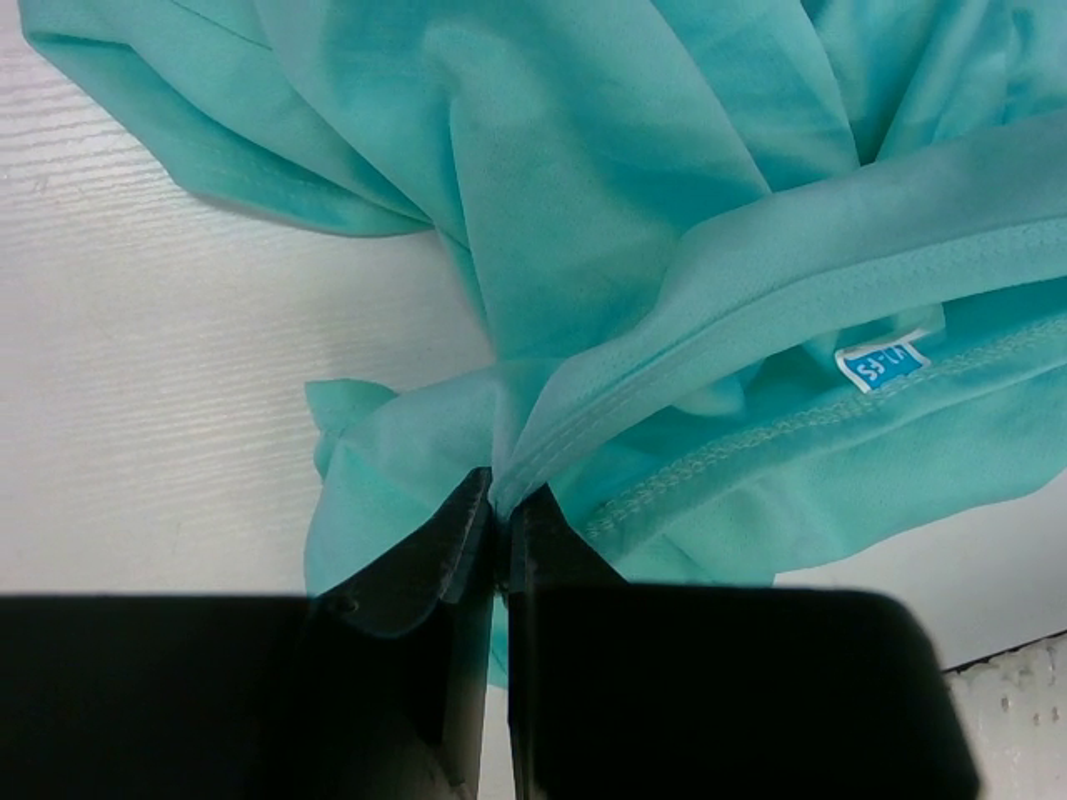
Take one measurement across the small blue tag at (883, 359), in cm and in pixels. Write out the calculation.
Physical size ~ 1.1 cm
Edge pixels: (879, 343), (889, 381)
Size in the image = sqrt((889 - 879)**2 + (381 - 343)**2) = 39 px
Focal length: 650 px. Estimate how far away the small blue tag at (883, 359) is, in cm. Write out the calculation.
Depth = focal length * physical size / size in the image = 650 * 1.1 / 39 = 18.3 cm
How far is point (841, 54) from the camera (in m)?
0.213
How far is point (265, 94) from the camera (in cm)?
19.2
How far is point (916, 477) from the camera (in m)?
0.200
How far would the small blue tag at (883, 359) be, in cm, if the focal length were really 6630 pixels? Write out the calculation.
Depth = focal length * physical size / size in the image = 6630 * 1.1 / 39 = 187.0 cm
